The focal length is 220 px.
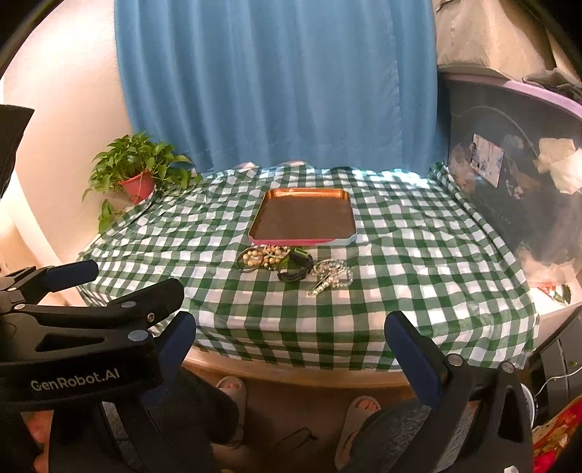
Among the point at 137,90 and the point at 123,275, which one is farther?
the point at 137,90

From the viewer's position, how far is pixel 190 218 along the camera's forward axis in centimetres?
62.9

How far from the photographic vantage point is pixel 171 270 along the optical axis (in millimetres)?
472

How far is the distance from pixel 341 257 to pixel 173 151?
2.631ft

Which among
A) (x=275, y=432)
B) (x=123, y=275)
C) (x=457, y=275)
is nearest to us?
(x=457, y=275)

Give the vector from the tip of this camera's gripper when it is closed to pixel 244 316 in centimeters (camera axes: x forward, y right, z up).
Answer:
(24.3, -8.0, -8.4)

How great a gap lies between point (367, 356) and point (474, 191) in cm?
58.4

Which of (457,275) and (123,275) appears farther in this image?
(123,275)

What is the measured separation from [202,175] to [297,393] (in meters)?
0.928

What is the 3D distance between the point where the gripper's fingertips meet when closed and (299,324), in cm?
23.9

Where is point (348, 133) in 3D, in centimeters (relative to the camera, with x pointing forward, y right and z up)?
(67.0, 19.8, 38.6)

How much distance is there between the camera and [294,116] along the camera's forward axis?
28.37 inches

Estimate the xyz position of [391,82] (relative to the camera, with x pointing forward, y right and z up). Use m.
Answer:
(0.513, 0.321, 0.522)

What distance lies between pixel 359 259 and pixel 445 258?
20.9 centimetres

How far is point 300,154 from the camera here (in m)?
0.821

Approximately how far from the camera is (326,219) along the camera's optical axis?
57.3cm

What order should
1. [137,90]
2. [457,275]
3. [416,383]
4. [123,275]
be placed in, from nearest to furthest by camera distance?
[416,383] → [457,275] → [123,275] → [137,90]

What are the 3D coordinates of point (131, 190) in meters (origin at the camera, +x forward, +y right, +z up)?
(0.681, -0.607, 0.220)

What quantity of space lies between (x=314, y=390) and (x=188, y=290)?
56.9 centimetres

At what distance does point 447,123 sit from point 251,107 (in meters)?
0.731

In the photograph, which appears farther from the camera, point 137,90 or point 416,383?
point 137,90

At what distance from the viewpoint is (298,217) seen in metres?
0.591

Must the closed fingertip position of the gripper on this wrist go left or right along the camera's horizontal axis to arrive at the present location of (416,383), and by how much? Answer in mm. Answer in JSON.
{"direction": "right", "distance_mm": 54}

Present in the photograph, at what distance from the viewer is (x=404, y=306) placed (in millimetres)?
345

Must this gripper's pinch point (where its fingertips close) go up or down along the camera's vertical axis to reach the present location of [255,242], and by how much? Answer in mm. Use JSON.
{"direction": "up", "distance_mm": 48}

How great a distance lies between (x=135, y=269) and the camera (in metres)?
0.486

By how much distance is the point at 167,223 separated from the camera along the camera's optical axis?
62.6 cm
